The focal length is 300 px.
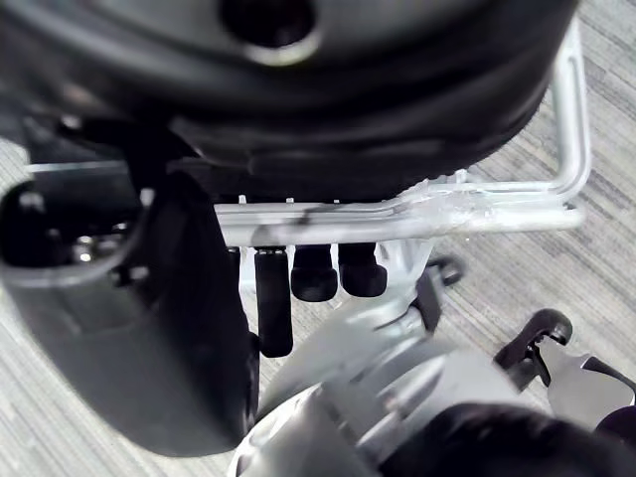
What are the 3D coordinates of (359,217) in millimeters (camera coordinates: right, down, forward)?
(12, -8, 99)

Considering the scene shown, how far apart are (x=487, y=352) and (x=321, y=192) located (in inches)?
25.99

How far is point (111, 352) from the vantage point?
0.154 feet

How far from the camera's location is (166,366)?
53 mm

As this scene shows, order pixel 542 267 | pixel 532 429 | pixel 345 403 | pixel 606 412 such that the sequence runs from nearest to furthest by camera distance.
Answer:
pixel 532 429, pixel 345 403, pixel 606 412, pixel 542 267

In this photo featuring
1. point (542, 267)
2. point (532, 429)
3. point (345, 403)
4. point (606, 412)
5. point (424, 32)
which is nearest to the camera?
point (424, 32)

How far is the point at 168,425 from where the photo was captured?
0.061 meters

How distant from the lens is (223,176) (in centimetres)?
6.3

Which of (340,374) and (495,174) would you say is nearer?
(340,374)

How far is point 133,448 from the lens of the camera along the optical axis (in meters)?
0.925

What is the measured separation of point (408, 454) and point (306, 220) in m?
0.087

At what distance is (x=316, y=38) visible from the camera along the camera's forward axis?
0.128ft

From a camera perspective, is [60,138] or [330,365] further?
[330,365]

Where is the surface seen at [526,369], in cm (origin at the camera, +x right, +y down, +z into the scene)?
(37.7, 23.6, 55.7)

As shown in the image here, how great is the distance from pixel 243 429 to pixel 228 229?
5.9 cm

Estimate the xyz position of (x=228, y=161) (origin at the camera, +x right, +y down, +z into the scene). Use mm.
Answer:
(-17, -15, 54)

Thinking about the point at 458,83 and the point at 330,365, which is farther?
the point at 330,365

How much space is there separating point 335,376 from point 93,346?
4.69 inches

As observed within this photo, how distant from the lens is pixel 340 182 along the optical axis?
0.219ft

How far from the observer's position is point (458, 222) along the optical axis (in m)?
0.105

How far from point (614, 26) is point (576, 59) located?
2.088ft

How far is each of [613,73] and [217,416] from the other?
78.2 cm

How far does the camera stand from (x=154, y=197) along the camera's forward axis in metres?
0.046
